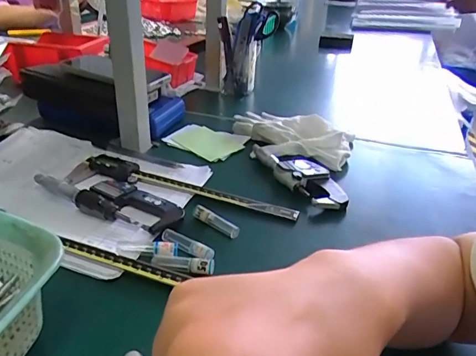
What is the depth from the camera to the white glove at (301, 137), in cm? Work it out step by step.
Opposite edges: (234, 119), (352, 147)
Actual size across the view ≈ 17.8 cm
Size in pixels = √((352 − 234)² + (147 − 119)²) = 121 px
Focal length ≈ 430 px
Distance = focal length × actual size ÷ size in pixels = 430 × 17.8 ÷ 121 = 63.3 cm
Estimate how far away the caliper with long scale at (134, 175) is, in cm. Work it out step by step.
Opposite edges: (68, 174), (299, 212)
Actual size across the view ≈ 28.0 cm
Size in pixels = √((299 − 68)² + (212 − 174)²) = 234 px
Distance = focal length × actual size ÷ size in pixels = 430 × 28.0 ÷ 234 = 51.5 cm
